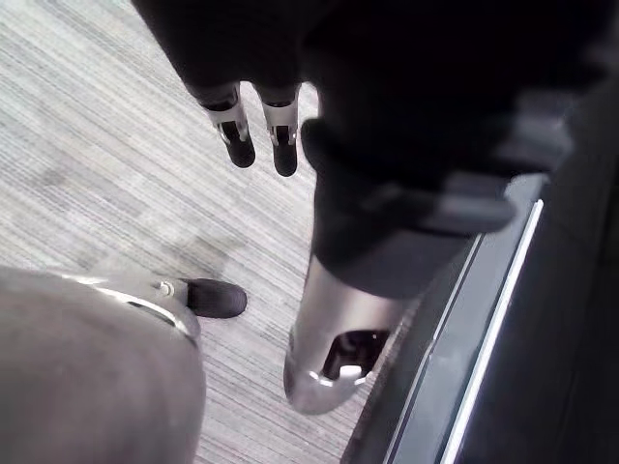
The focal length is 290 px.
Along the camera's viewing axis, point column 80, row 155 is 50.2 centimetres out.
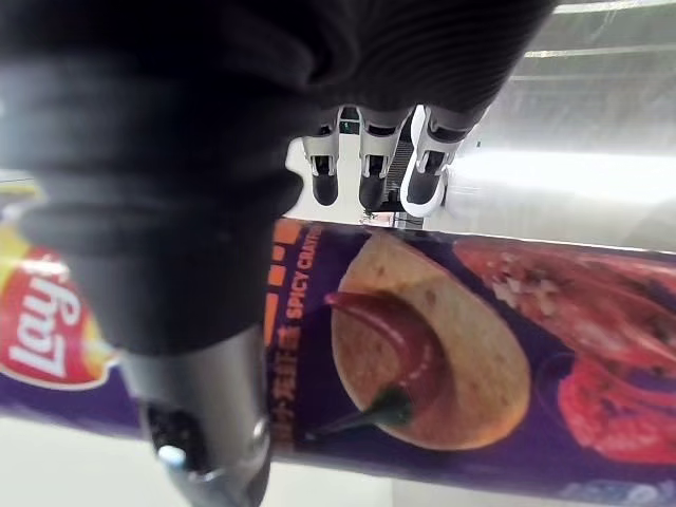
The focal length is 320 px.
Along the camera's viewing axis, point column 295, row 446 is 8.0 centimetres out.
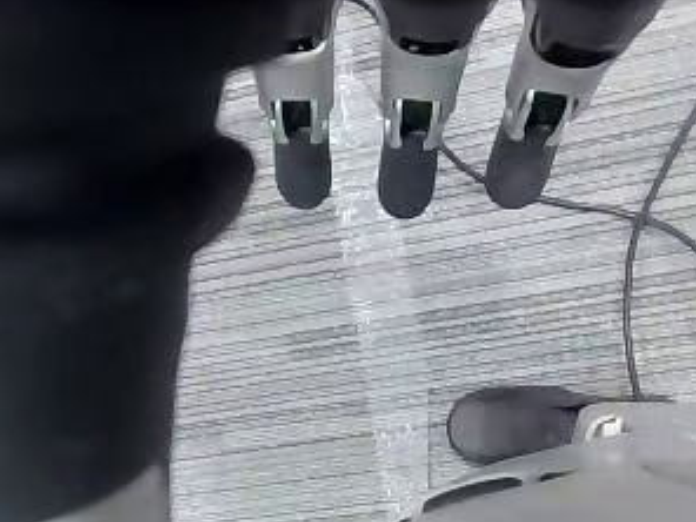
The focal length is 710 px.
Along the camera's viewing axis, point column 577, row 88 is 14.8 centimetres out.
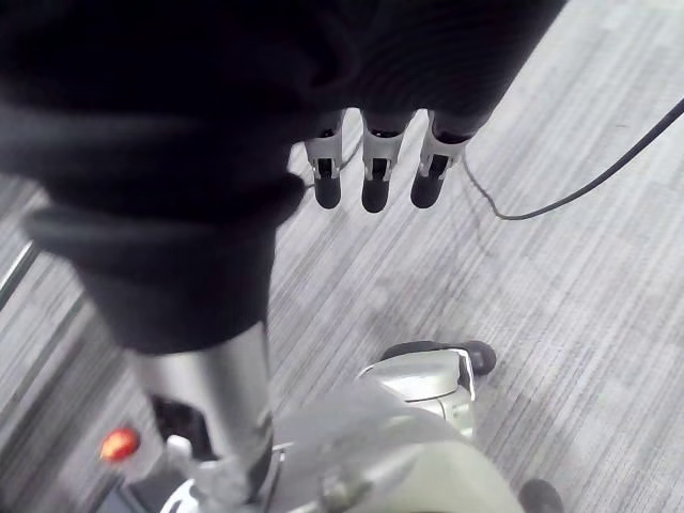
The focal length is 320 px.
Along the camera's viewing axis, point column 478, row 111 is 9.4 centimetres out.
